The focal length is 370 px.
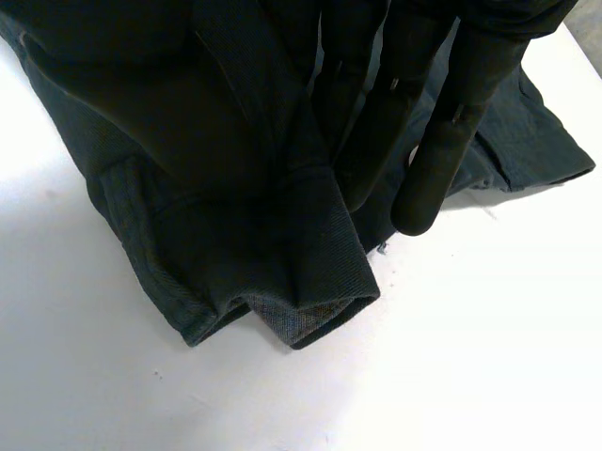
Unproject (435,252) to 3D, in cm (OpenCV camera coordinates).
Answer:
(11.2, 2.4, 30.1)

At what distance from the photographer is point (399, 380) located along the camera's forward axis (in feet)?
0.854

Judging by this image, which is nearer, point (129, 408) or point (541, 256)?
point (129, 408)

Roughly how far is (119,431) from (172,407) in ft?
0.092

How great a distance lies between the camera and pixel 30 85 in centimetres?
22.1

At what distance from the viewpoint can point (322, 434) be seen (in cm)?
23.3

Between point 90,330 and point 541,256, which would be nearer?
point 90,330

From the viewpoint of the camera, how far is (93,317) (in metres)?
0.204

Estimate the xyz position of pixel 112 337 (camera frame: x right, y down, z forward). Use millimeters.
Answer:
(-103, 64, 205)

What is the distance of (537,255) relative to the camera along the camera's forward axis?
342 mm

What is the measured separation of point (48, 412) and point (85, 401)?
0.054 feet

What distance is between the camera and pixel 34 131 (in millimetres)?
216

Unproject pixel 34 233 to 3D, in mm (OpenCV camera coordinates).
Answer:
(-146, 6, 204)

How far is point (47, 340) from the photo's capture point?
0.195 m

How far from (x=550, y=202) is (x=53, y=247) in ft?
1.395

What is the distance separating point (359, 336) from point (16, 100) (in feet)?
0.859

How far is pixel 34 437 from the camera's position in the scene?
0.602 feet

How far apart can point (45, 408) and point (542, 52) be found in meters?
0.658

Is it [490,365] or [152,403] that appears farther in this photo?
[490,365]

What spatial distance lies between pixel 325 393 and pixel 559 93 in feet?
1.604

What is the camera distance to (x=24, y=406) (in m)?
0.185
